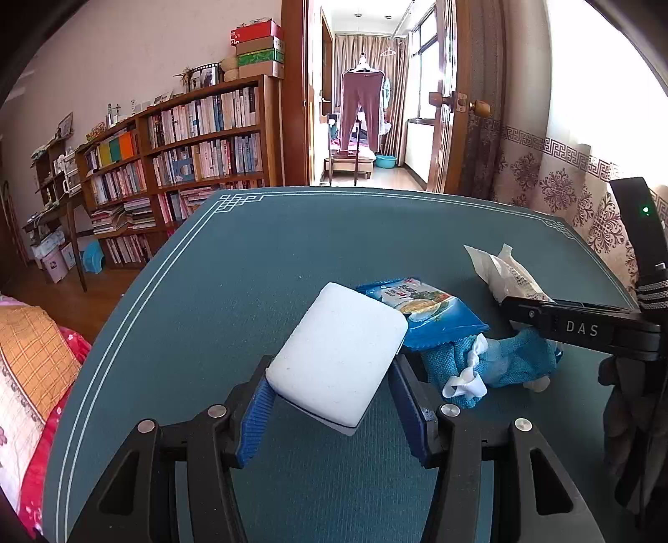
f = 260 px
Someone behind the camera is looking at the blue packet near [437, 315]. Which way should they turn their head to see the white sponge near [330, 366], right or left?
left
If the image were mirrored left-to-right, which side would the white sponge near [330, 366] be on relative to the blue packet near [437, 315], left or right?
right
